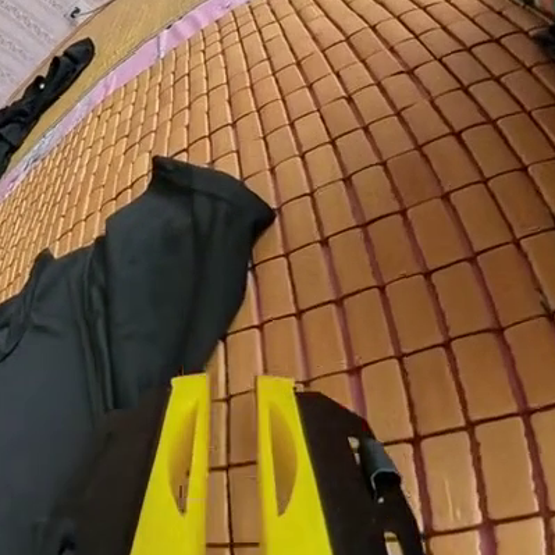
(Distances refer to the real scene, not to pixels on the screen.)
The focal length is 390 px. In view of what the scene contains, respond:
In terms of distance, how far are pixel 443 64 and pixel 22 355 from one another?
0.429 meters

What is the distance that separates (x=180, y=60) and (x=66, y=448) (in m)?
0.448

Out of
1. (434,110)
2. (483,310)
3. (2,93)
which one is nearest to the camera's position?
(483,310)

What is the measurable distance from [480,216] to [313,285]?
0.091 metres

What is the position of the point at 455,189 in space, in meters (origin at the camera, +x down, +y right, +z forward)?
(-0.048, 0.091, 0.193)

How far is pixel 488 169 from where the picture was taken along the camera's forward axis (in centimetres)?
18.8

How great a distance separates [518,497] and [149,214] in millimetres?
268

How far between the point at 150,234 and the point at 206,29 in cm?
35.1

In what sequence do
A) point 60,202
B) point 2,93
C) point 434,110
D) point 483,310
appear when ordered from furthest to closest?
point 2,93
point 60,202
point 434,110
point 483,310

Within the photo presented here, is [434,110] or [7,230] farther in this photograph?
[7,230]

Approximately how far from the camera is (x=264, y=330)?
0.207m

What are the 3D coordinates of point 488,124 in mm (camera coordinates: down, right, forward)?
(-91, 118, 202)

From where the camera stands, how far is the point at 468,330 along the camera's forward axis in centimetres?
15.7

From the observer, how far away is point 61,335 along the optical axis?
302 mm

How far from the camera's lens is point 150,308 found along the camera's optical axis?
0.240m

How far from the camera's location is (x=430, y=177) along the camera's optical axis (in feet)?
0.665

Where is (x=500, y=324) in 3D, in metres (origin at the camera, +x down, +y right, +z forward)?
(0.015, 0.094, 0.152)

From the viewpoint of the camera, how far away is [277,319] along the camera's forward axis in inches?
8.21

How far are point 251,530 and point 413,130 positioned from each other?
23.4cm

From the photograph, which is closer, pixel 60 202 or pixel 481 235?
pixel 481 235

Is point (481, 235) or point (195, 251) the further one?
point (195, 251)

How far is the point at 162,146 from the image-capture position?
0.357 m

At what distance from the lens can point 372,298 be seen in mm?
187
